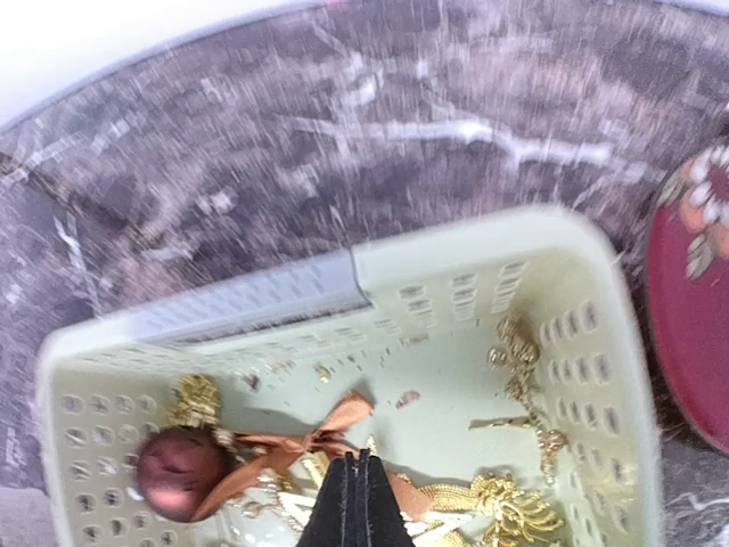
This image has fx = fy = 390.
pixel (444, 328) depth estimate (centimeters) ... 16
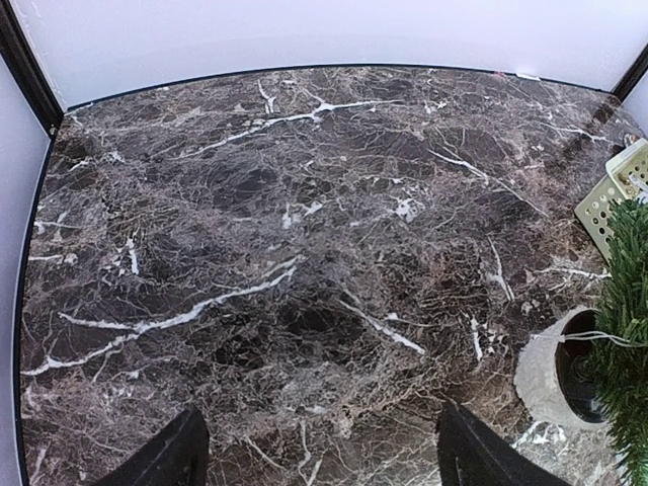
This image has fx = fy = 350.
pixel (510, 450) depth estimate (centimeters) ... 6
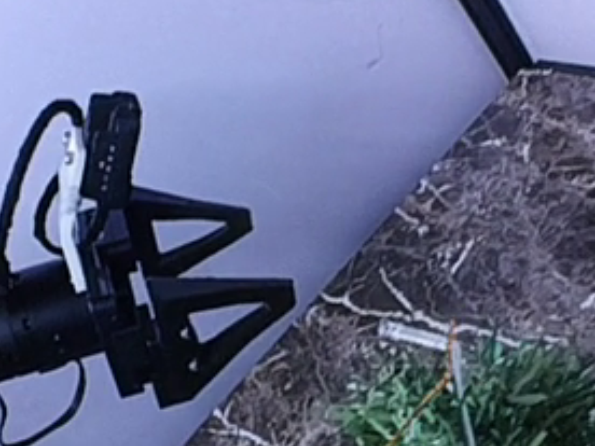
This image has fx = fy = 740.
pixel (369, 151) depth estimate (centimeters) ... 81
